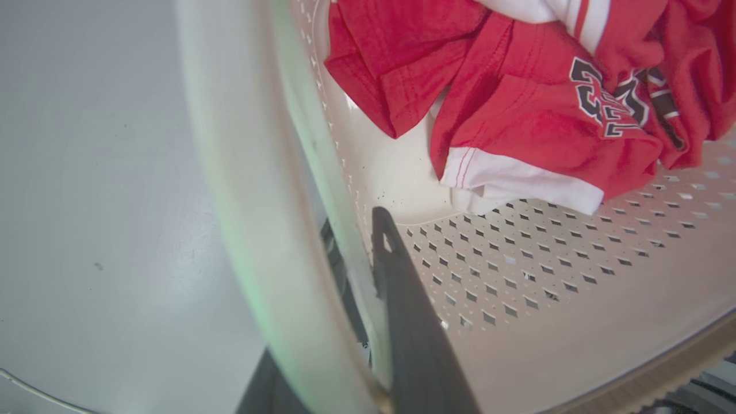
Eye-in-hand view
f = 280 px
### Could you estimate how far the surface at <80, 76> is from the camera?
0.356 meters.

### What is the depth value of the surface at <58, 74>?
0.347 meters.

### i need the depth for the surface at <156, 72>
0.377 meters.

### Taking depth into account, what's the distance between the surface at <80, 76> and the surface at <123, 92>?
0.055 meters.

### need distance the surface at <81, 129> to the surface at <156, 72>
0.137 meters.

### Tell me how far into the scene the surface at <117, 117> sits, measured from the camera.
0.385 meters.

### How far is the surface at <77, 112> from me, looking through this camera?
0.370 meters.

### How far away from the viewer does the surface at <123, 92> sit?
0.376 meters.

